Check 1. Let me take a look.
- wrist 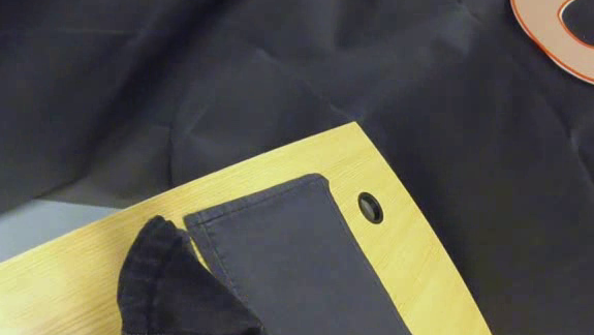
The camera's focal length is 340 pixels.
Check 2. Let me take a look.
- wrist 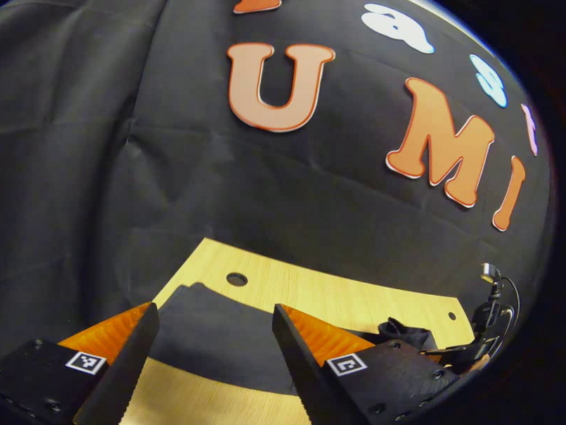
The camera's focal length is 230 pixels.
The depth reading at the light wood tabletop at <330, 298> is 61.5cm.
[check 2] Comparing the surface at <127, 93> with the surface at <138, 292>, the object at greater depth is the surface at <138, 292>.
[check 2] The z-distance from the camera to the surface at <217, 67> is 54.7cm.
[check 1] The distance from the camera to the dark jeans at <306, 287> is 34.6cm.
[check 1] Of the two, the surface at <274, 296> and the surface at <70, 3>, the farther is the surface at <70, 3>.
